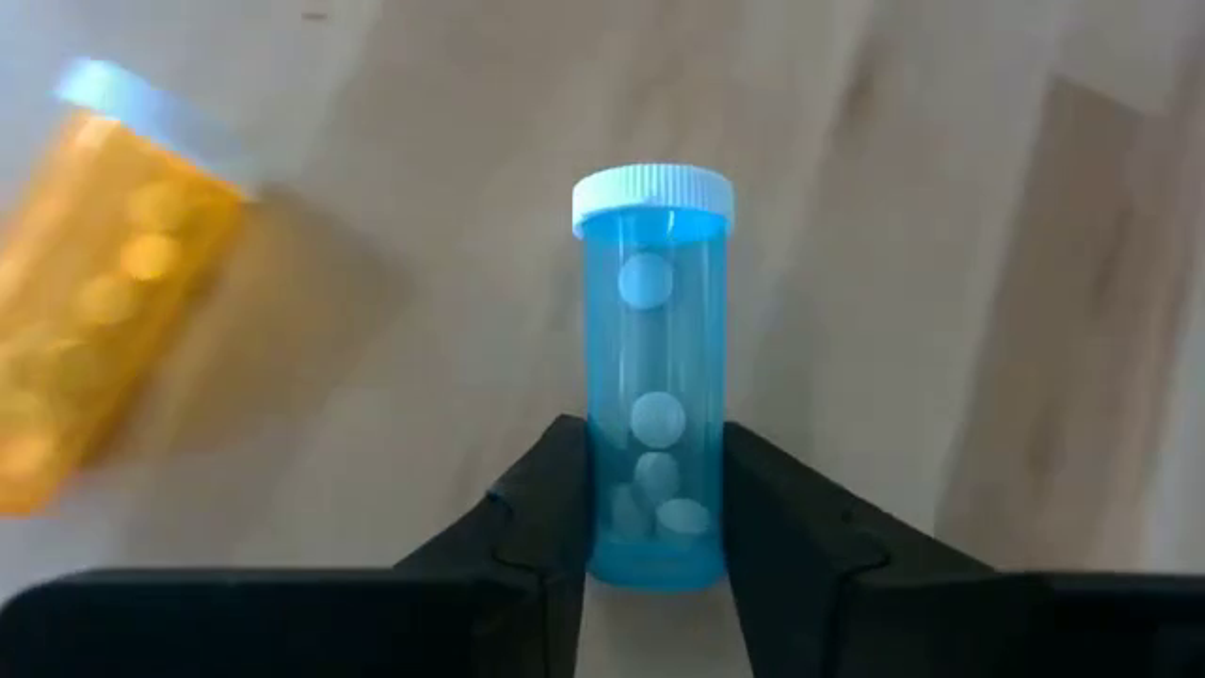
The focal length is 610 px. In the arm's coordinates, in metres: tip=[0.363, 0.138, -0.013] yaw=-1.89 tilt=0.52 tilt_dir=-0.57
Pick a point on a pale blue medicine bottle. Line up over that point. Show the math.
Pale blue medicine bottle: pixel (652, 358)
Where the gripper would land: (662, 450)
Gap right in the picture ~ -0.007 m
Gap up in the picture ~ 0.014 m
Picture right, in the arm's axes = (cos(yaw), sin(yaw)) = (cos(-1.89), sin(-1.89)) = (-0.314, -0.949)
Picture up, in the arm's axes = (-sin(yaw), cos(yaw)) = (0.949, -0.314)
Move = gap right * picture right + gap up * picture up = -0.007 * (-0.314, -0.949) + 0.014 * (0.949, -0.314) = (0.015, 0.002) m
Target = tip + move = (0.363, 0.138) + (0.015, 0.002) = (0.378, 0.140) m
Length of the move = sqrt(0.015**2 + 0.002**2) = 0.015 m
Already lined up (within 0.02 m)? 0.015 < 0.02, so yes
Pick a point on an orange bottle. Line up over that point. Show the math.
Orange bottle: pixel (95, 283)
Where the gripper would land: (662, 450)
Gap right in the picture ~ -0.090 m
Gap up in the picture ~ 0.025 m
Picture right, in the arm's axes = (cos(yaw), sin(yaw)) = (cos(-1.89), sin(-1.89)) = (-0.314, -0.949)
Picture up, in the arm's axes = (-sin(yaw), cos(yaw)) = (0.949, -0.314)
Move = gap right * picture right + gap up * picture up = -0.090 * (-0.314, -0.949) + 0.025 * (0.949, -0.314) = (0.052, 0.078) m
Target = tip + move = (0.363, 0.138) + (0.052, 0.078) = (0.415, 0.216) m
Length of the move = sqrt(0.052**2 + 0.078**2) = 0.094 m
Already lined up (within 0.02 m)? 0.094 >= 0.02, so no
